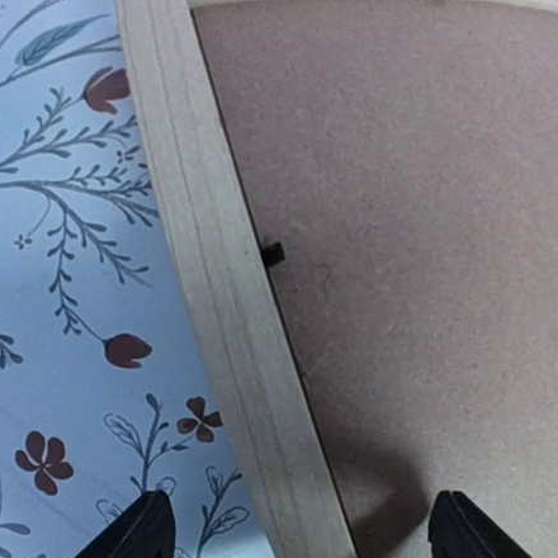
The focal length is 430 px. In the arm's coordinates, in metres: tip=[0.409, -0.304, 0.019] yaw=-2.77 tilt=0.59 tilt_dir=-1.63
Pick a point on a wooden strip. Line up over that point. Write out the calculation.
Wooden strip: at (206, 217)
Going straight down, the gripper lands at: (303, 515)
Offset right in the image ≈ -0.023 m
Offset up in the image ≈ 0.069 m
Image right, in the arm's axes = (cos(yaw), sin(yaw)) = (cos(-2.77), sin(-2.77)) = (-0.932, -0.363)
Image up, in the arm's axes = (-sin(yaw), cos(yaw)) = (0.363, -0.932)
Move = offset right × image right + offset up × image up = -0.023 × (-0.932, -0.363) + 0.069 × (0.363, -0.932) = (0.046, -0.056) m
Target = tip + move = (0.409, -0.304) + (0.046, -0.056) = (0.455, -0.360) m
Length of the move = √(0.046² + (-0.056)²) = 0.072 m
Lined up to begin with (within 0.02 m)? 0.072 ≥ 0.02, so no
